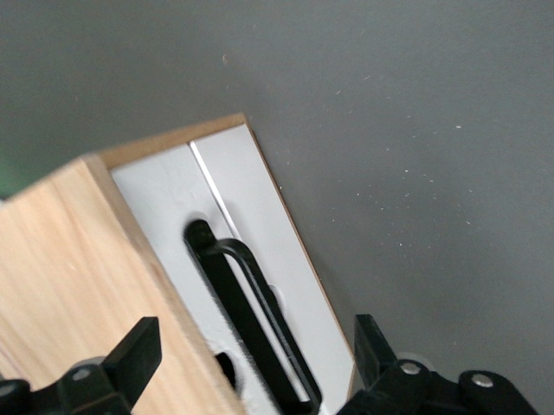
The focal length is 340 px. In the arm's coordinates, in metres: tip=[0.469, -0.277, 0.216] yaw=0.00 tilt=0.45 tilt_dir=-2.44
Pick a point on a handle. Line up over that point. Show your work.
Handle: pixel (209, 251)
Where the gripper would land: (341, 196)
Gap right in the picture ≈ -0.065 m
Gap up in the picture ≈ 0.006 m, ignoring height (the point only appears below the landing spot because of the viewpoint)
Picture right, in the arm's axes = (cos(yaw), sin(yaw)) = (cos(0.00), sin(0.00)) = (1.000, 0.000)
Picture up, in the arm's axes = (-sin(yaw), cos(yaw)) = (0.000, 1.000)
Move = gap right × picture right + gap up × picture up = -0.065 × (1.000, 0.000) + 0.006 × (0.000, 1.000) = (-0.065, 0.006) m
New position = tip + move = (0.469, -0.277) + (-0.065, 0.006) = (0.404, -0.271) m
Length of the move = √((-0.065)² + 0.006²) = 0.065 m
Lined up before the move (within 0.02 m)? 0.065 ≥ 0.02, so no
